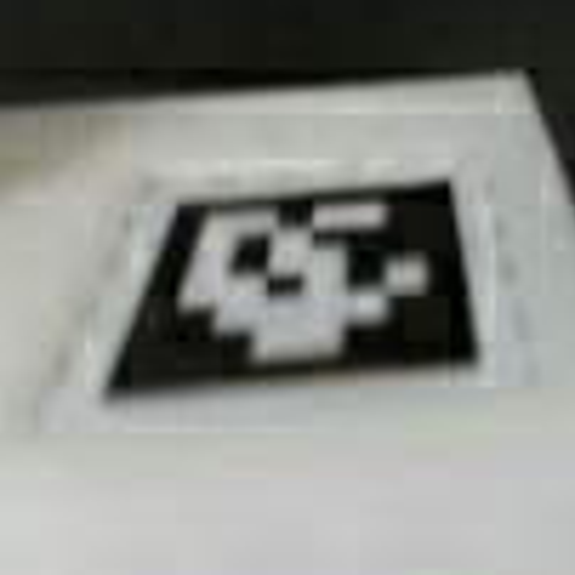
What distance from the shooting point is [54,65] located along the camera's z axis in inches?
5.00

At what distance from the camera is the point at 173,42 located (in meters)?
0.125

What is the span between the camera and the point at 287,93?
0.407 feet

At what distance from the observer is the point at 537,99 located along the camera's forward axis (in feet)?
0.399

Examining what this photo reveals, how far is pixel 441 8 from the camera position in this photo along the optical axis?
0.395 feet

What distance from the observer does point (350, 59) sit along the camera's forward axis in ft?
0.403
